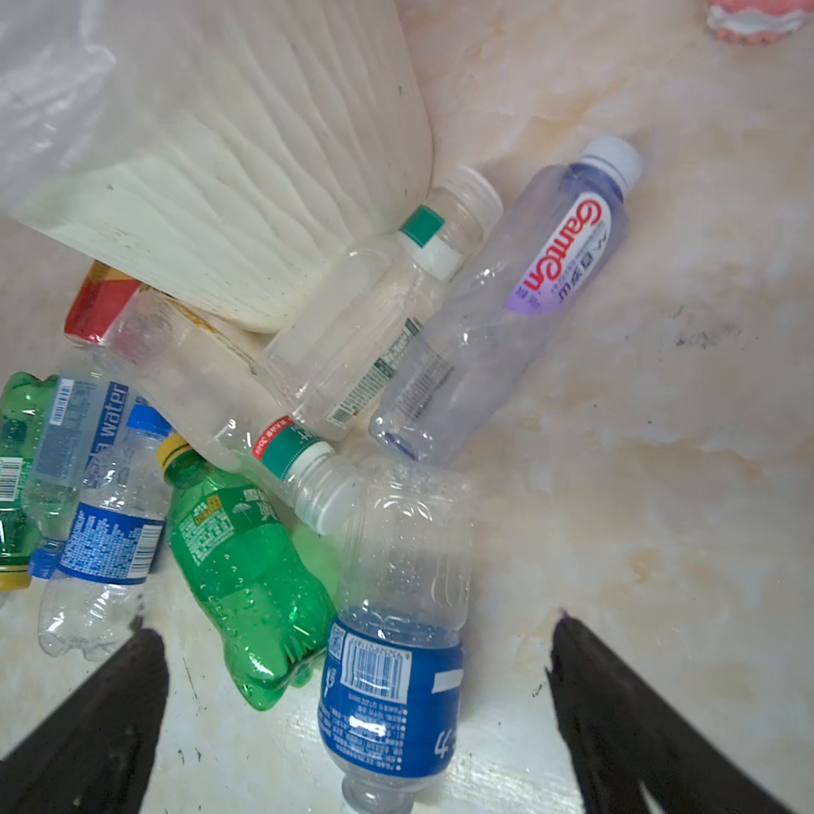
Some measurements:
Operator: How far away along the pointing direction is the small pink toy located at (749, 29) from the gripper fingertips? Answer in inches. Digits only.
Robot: 9.2
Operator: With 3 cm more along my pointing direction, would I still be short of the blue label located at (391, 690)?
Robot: yes
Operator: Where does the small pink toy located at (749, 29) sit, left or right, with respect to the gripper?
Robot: right
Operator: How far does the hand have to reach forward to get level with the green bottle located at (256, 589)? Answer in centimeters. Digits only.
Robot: 10.9
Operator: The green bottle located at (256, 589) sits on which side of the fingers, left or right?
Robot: left
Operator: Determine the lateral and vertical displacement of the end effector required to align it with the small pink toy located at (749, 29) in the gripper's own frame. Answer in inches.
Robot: right by 8.0, up by 5.5
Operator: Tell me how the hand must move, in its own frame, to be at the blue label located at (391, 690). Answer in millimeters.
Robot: right by 12, down by 101, forward by 56
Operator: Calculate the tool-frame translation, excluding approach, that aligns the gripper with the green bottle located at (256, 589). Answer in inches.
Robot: left by 2.2, down by 4.2
